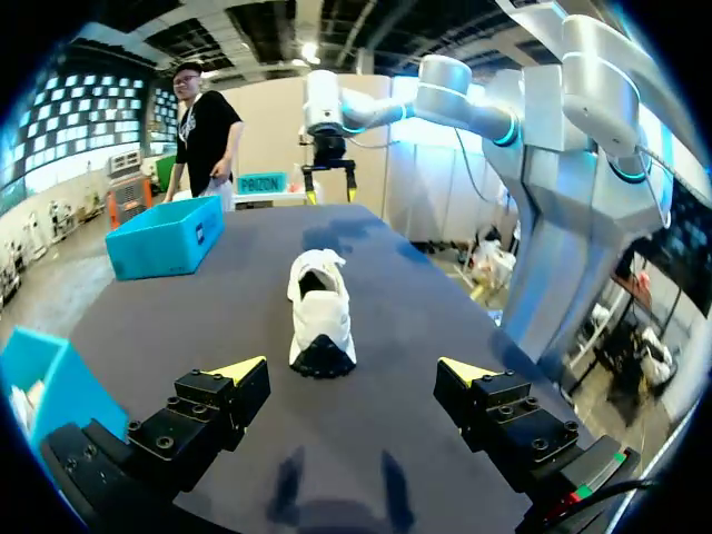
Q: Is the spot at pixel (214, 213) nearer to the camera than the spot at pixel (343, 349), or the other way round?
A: The spot at pixel (343, 349) is closest.
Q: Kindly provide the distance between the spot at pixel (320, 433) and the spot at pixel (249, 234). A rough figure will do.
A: About 28 inches.
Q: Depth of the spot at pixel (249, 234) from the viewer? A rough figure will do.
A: It's 30 inches away.
